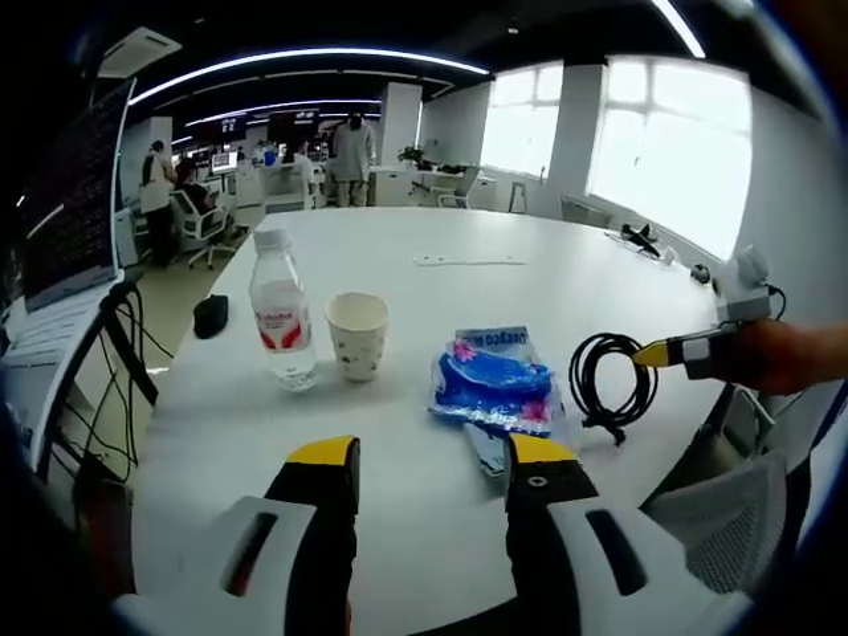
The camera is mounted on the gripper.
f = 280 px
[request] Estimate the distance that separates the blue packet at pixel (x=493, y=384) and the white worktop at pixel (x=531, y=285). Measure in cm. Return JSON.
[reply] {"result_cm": 35.8}
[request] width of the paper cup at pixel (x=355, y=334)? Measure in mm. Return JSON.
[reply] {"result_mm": 55}
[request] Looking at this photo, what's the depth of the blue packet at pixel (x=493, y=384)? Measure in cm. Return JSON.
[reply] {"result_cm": 28.8}
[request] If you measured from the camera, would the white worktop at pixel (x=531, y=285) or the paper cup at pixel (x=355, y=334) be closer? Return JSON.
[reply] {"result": "paper cup"}
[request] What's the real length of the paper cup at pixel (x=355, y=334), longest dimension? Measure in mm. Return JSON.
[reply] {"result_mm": 99}
